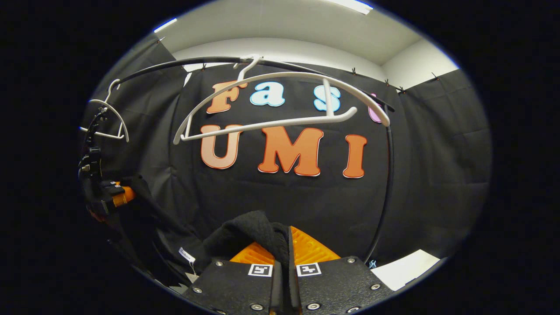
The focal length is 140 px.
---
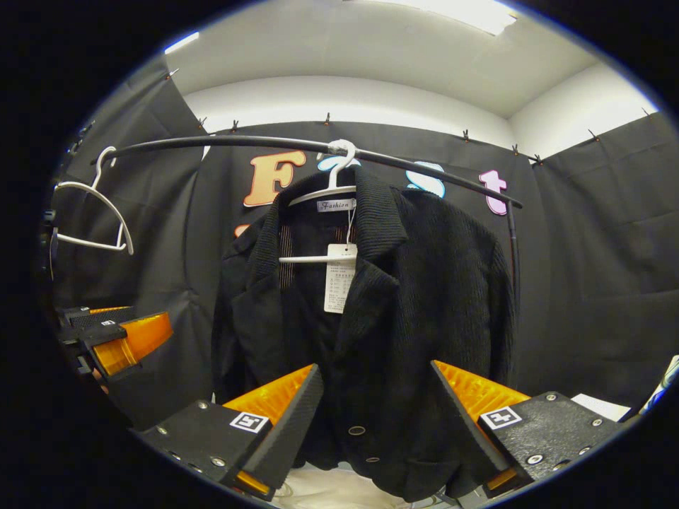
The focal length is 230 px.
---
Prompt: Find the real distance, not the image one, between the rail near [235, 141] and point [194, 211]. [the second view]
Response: 83.8 cm

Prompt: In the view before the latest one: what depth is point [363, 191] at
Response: 75.0 cm

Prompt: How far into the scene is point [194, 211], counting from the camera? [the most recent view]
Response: 92.0 cm

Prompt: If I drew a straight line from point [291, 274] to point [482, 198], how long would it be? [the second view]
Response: 101.2 cm

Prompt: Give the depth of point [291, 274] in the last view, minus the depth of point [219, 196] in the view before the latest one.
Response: -48.5 cm

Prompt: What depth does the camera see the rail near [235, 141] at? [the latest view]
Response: 28.2 cm

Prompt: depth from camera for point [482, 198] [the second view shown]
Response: 90.9 cm

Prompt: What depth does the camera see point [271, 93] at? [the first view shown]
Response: 85.3 cm

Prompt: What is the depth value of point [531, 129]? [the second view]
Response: 107.5 cm

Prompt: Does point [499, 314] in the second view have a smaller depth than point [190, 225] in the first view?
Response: yes

